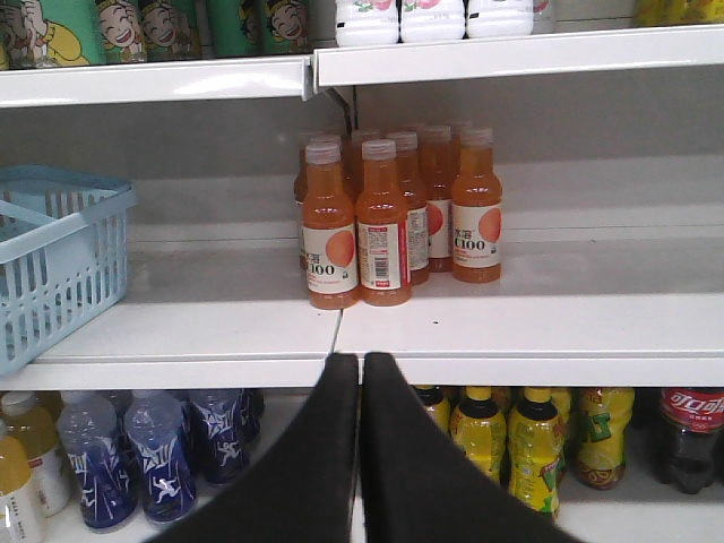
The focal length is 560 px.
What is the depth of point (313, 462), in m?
0.076
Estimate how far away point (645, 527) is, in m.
0.711
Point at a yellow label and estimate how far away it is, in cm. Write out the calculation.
Location: (534, 440)
Opposite edges: (512, 460), (558, 463)
Size in pixels = √((558 − 512)² + (463 − 460)²) = 46 px
True size ≈ 5.3 cm
Distance from the camera = focal length × true size / size in pixels = 560 × 5.3 / 46 = 64.5 cm
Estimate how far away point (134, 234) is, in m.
0.926
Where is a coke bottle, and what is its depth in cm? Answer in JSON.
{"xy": [692, 412], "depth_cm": 71.1}
